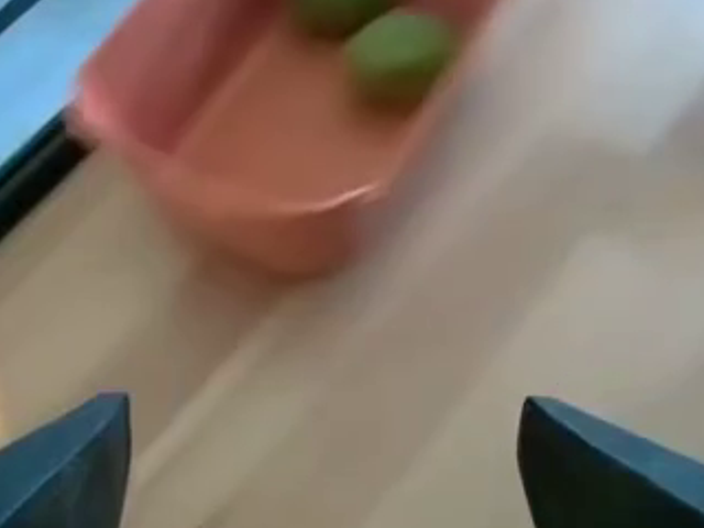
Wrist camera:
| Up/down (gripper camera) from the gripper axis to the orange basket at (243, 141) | Up |
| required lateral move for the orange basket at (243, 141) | Left |
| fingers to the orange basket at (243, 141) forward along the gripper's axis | 290 mm |
